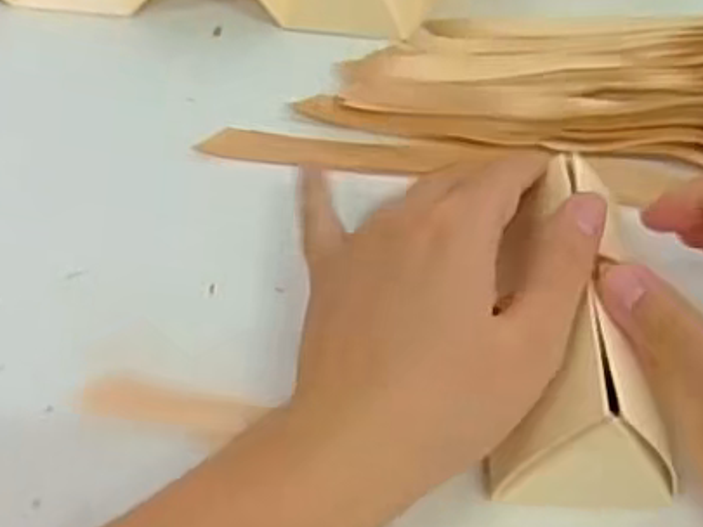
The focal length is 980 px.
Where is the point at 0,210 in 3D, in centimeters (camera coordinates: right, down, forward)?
(-17.2, -2.6, 47.5)

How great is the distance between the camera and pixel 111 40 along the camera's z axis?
1.808ft

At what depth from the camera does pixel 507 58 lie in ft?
1.786

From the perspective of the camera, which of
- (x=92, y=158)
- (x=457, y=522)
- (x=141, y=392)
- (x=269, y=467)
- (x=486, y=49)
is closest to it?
(x=269, y=467)

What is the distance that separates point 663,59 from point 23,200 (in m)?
0.347

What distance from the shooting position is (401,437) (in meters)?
0.330

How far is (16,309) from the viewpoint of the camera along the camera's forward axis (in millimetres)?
442

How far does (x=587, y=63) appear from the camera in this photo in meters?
0.543

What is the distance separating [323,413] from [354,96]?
0.231m

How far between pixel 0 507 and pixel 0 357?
7.0 cm

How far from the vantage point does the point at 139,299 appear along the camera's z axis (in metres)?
0.448

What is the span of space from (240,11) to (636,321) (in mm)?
312

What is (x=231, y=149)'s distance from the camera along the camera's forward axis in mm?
498

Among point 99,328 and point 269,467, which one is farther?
point 99,328

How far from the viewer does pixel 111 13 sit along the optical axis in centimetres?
56.1

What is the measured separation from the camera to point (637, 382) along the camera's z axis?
36.4 cm

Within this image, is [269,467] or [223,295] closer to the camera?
[269,467]

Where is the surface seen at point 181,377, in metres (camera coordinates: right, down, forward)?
(-0.074, 0.050, 0.424)

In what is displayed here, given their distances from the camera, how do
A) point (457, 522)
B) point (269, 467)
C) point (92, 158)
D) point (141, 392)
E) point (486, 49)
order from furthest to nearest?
point (486, 49) > point (92, 158) > point (141, 392) > point (457, 522) > point (269, 467)

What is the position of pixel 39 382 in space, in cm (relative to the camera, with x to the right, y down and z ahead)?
(-13.5, 5.1, 41.9)

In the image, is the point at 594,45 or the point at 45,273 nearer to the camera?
the point at 45,273

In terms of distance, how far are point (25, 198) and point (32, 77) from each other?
0.287 ft

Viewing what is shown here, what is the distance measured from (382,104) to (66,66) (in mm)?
177
